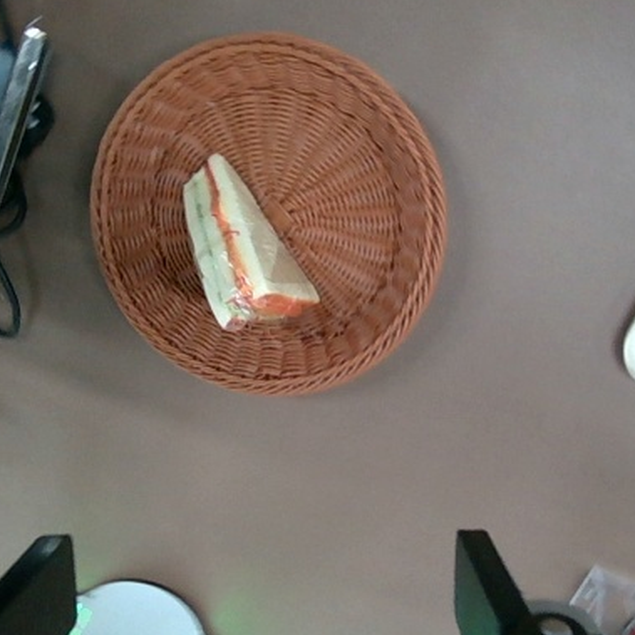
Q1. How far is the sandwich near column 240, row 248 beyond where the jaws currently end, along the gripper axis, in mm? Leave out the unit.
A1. 346

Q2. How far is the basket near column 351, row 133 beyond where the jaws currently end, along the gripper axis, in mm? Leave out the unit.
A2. 418

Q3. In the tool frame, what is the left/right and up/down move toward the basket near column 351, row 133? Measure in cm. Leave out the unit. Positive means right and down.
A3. (+1.3, -14.8)

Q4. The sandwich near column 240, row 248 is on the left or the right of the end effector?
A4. left

